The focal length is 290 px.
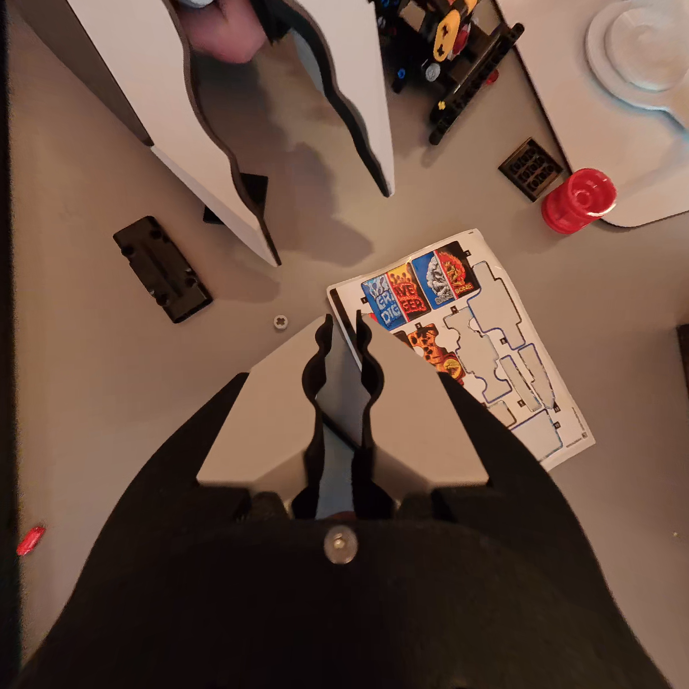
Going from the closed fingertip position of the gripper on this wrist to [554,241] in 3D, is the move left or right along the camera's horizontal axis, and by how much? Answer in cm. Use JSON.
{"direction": "right", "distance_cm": 13.3}

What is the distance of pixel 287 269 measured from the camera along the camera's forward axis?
0.545 feet

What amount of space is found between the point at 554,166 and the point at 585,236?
5.1 centimetres

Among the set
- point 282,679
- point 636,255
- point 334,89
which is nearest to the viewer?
point 282,679

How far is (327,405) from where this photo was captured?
0.158m

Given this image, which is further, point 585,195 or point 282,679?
point 585,195

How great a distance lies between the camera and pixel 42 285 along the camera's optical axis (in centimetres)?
15.2

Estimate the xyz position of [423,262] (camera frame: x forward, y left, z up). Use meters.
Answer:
(0.172, -0.047, 0.049)

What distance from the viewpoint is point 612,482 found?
0.544 ft

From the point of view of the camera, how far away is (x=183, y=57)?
95 mm

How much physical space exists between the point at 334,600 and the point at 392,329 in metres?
0.135

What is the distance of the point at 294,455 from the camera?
6.8 centimetres

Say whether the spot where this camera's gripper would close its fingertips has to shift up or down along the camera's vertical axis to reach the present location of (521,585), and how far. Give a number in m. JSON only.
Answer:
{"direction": "down", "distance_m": 0.052}

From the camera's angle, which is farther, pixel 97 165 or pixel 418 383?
pixel 97 165

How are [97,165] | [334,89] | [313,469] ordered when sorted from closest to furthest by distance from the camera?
[313,469] → [334,89] → [97,165]

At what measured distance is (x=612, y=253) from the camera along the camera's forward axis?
0.613 feet

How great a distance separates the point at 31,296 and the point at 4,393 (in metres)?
0.049

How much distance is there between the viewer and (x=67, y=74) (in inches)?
6.62

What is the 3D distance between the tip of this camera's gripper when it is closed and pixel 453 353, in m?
0.067

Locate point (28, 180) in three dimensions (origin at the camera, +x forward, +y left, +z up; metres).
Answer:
(0.158, 0.173, 0.090)

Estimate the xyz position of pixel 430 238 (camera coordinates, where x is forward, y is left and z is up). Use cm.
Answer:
(17.7, -5.3, 6.5)

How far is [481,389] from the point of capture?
0.166 metres

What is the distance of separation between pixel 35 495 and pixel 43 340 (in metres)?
0.075

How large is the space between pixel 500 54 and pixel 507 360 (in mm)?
190

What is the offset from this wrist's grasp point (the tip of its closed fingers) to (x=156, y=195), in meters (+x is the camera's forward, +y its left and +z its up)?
(0.012, 0.107, 0.070)

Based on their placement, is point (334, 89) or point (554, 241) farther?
point (554, 241)

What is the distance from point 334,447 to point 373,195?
0.150 metres
